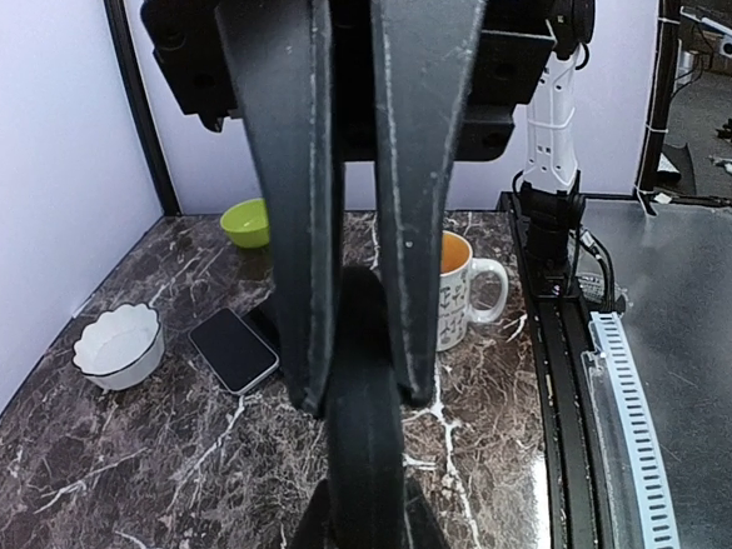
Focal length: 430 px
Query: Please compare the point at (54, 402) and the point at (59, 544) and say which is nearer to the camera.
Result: The point at (59, 544)
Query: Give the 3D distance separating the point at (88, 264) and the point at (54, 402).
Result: 0.301 m
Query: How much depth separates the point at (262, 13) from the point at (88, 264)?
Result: 0.610 m
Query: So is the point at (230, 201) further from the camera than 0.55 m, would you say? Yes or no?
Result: Yes
